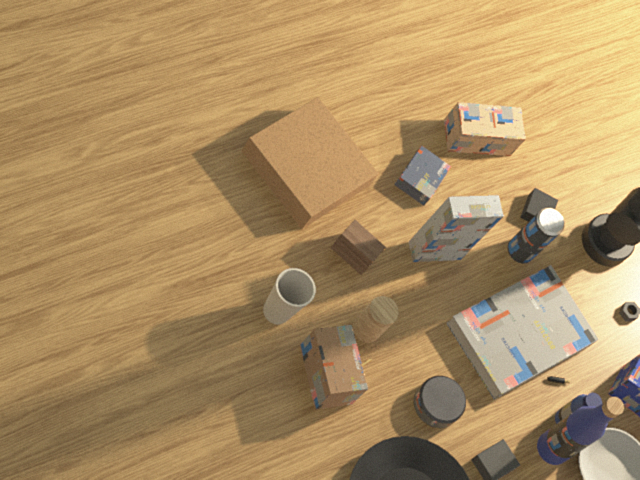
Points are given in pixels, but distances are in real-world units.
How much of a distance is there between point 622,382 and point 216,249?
74.5cm

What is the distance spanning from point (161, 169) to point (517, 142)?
663 millimetres

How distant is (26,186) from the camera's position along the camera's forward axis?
9.044 feet

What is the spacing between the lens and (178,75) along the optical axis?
2937mm

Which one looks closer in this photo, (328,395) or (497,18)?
(328,395)

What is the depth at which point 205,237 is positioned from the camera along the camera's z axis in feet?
9.26

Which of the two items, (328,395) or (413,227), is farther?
(413,227)

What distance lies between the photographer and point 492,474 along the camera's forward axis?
278.2 cm

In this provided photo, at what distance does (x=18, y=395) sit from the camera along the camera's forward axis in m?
2.61

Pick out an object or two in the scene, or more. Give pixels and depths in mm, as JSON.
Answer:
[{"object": "bottle", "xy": [577, 431], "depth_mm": 2736}, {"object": "box", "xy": [333, 366], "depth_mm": 2711}]

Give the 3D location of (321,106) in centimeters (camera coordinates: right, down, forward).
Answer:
(0.3, -23.6, 294.2)

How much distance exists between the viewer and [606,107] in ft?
10.54

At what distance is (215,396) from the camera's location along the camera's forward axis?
2711 millimetres

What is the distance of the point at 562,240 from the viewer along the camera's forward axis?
3054 mm

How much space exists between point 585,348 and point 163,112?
2.808ft

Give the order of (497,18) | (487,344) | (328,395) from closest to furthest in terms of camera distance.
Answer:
(328,395), (487,344), (497,18)

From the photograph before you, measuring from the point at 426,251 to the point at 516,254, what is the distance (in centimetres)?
18.7

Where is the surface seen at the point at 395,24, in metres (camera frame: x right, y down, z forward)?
(0.142, -0.405, 3.134)
